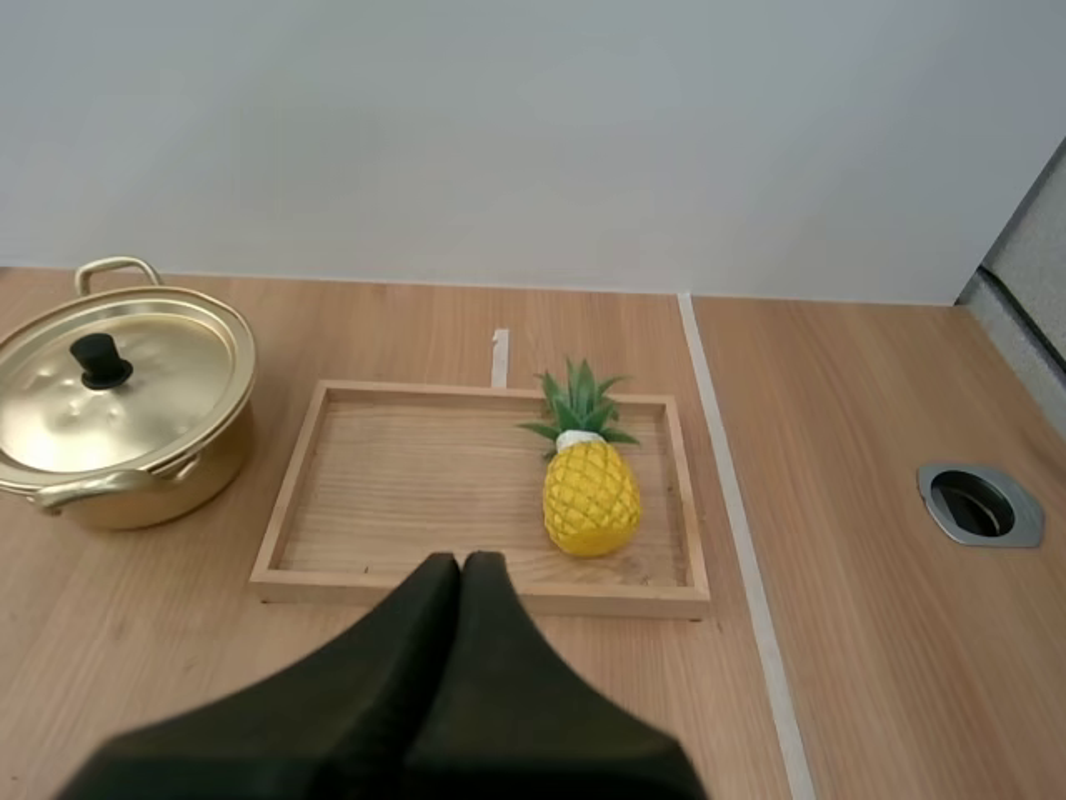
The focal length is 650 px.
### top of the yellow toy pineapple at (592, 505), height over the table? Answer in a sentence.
The top of the yellow toy pineapple at (592, 505) is 6.7 centimeters above the table.

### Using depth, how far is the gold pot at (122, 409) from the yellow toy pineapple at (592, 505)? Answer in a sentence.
The gold pot at (122, 409) and the yellow toy pineapple at (592, 505) sit about 27.7 centimeters from each other.

